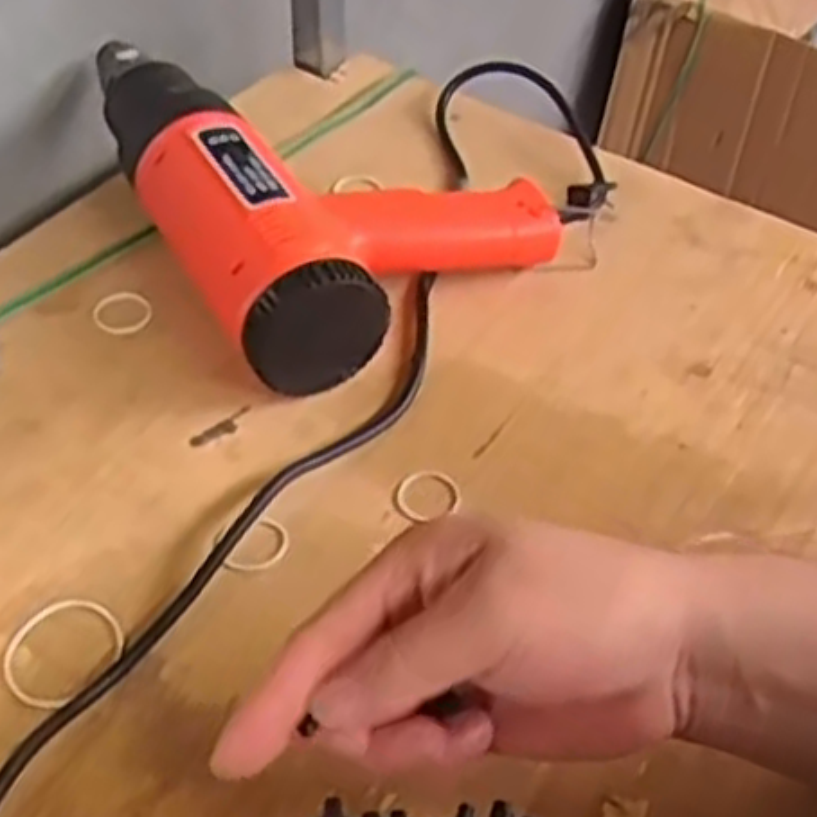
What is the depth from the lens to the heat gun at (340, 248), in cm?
64.5
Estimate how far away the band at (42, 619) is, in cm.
47.2
